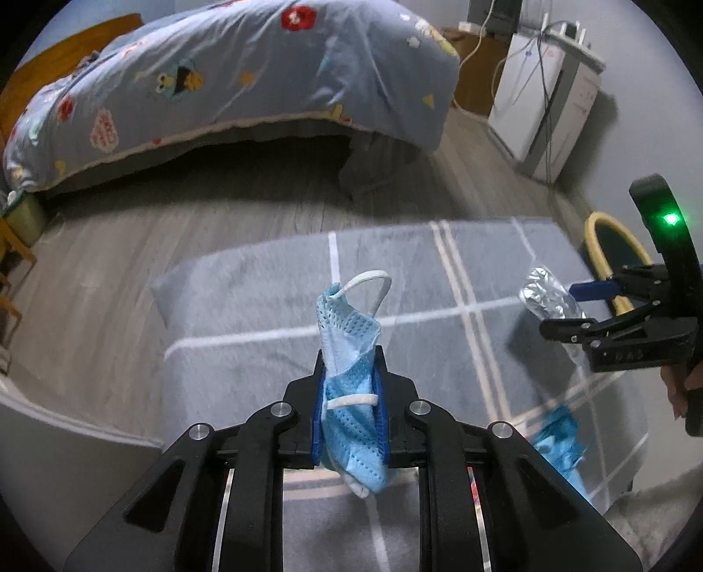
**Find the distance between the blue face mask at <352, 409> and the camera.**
roughly 0.090m

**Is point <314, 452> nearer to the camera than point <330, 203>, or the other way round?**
point <314, 452>

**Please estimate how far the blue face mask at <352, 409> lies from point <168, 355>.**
roughly 0.206m

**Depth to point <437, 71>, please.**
roughly 0.402m

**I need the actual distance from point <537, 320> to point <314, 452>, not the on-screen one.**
roughly 0.274m

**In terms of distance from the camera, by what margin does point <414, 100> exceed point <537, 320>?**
roughly 0.213m

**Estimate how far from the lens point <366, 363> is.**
roughly 0.106m

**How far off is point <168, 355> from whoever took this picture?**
roughly 0.204m

